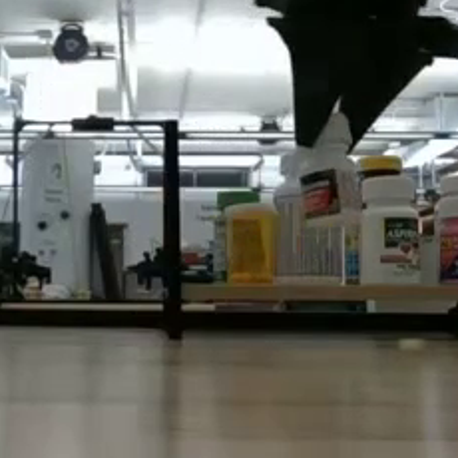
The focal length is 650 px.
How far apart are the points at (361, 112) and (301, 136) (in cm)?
4.6
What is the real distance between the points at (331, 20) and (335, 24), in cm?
0.3
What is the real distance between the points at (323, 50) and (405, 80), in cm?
6.3
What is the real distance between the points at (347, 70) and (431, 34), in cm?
10.8
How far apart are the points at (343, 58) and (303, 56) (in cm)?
3.1
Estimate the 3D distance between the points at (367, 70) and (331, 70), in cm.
5.9
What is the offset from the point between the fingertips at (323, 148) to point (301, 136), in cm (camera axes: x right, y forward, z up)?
-1.7, -1.3, 0.6
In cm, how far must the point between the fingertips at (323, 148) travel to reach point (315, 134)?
2.4
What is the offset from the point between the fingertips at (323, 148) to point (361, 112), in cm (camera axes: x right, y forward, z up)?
2.4, -0.1, 2.3
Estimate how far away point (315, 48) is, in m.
0.39
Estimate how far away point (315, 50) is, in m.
0.39
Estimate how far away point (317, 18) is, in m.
0.36
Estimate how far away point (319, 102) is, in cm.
38.4
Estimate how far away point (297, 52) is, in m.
0.39
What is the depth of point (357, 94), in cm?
41.8
